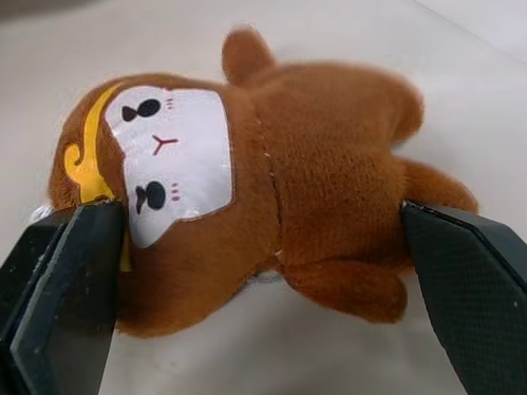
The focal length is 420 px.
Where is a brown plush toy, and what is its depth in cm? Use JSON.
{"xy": [284, 183], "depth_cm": 9.2}
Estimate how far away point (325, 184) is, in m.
0.093
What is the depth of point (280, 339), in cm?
10.3
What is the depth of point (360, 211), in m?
0.095
